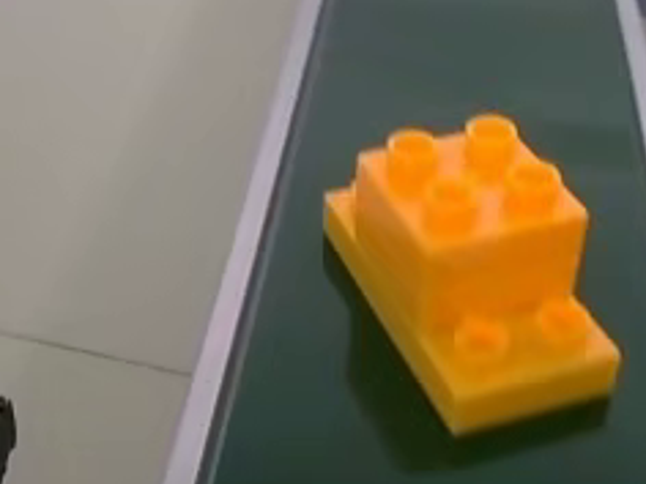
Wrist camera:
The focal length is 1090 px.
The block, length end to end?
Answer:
58 millimeters
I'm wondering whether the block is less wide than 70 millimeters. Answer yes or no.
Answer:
yes
